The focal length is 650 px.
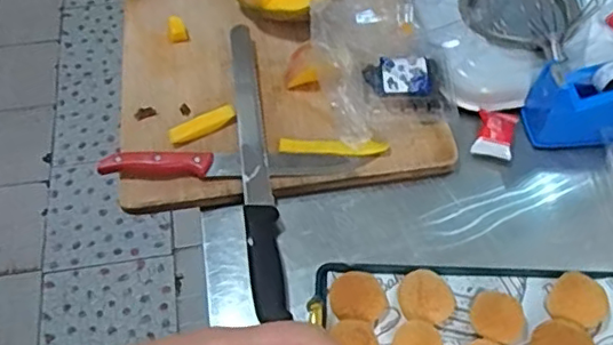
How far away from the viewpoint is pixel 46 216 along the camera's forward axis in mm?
1511

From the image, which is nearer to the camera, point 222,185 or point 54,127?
point 222,185

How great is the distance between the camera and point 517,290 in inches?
23.97

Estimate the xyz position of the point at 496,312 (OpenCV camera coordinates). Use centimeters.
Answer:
(16.5, 12.2, 56.4)

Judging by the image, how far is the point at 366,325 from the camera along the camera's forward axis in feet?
1.854

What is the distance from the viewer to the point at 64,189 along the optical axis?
5.107ft

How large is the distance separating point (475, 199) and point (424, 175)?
6.7 centimetres

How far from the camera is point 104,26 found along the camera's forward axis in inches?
72.33

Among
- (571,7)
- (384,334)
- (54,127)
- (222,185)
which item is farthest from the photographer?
(54,127)

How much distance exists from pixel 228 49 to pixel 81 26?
122.6 centimetres

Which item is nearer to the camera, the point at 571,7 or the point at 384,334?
the point at 384,334

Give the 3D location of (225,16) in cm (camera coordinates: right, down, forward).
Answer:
(-10.0, -19.3, 80.4)

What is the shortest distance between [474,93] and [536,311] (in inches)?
9.88

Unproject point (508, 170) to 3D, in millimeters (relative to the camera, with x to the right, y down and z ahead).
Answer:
(217, -2, 699)

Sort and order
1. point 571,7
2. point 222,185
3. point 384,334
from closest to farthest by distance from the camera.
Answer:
point 384,334 < point 222,185 < point 571,7

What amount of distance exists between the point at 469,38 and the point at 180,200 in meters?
0.362

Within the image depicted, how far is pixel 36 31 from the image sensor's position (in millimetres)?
1826

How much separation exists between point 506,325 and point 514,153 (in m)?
0.212

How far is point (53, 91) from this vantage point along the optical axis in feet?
5.614

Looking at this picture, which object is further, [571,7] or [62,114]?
[62,114]

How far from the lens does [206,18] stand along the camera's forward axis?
31.69 inches

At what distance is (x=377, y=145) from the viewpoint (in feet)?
2.239

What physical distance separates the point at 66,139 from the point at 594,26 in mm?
1301
